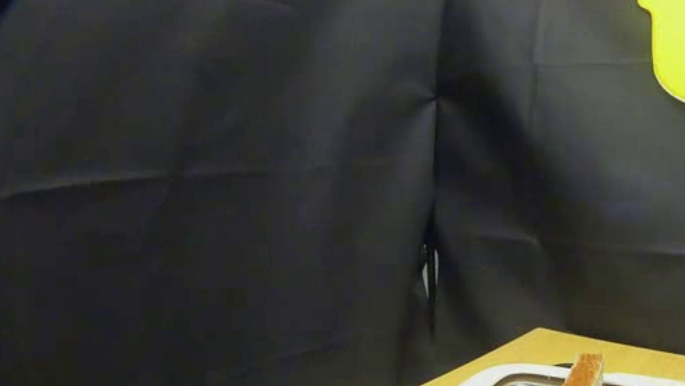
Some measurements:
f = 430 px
point (500, 334) camera depth (centimeters) ... 76
camera depth of point (387, 76) (centimeters) ... 83
point (406, 187) depth beyond point (240, 143) (centimeters) ... 15
camera-to-point (450, 145) distance (centimeters) ... 87
point (665, 360) depth from viewpoint (centimeters) ... 44
point (406, 187) ↔ point (500, 334) distance (centimeters) ... 39
camera-to-point (354, 56) distance (centimeters) ... 80
straight-line distance point (665, 360) to point (240, 143) (centimeters) ... 78
